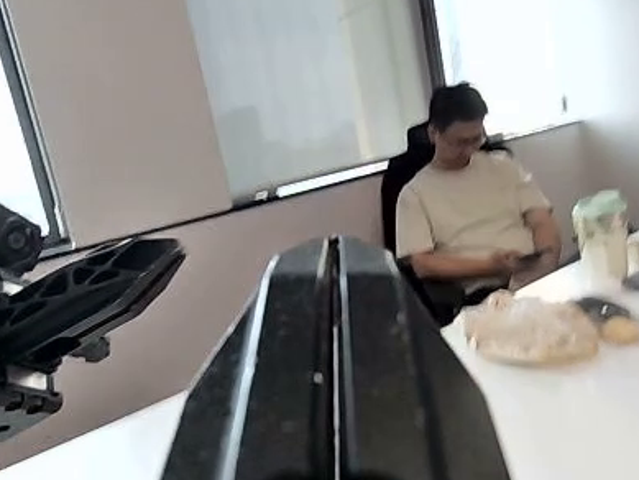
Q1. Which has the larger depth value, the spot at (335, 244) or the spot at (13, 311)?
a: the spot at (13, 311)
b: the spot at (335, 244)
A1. a

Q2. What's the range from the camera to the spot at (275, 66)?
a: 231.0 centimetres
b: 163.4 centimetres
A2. b

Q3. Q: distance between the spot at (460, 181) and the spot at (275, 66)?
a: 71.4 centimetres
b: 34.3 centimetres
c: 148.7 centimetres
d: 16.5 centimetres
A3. a

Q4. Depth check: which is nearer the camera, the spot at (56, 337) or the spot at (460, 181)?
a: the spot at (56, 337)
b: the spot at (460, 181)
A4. a

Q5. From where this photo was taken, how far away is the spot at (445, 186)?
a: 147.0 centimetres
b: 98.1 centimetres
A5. a

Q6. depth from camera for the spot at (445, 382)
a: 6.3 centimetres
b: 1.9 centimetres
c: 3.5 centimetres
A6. a

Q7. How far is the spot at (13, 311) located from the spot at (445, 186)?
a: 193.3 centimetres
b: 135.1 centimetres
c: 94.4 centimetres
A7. b

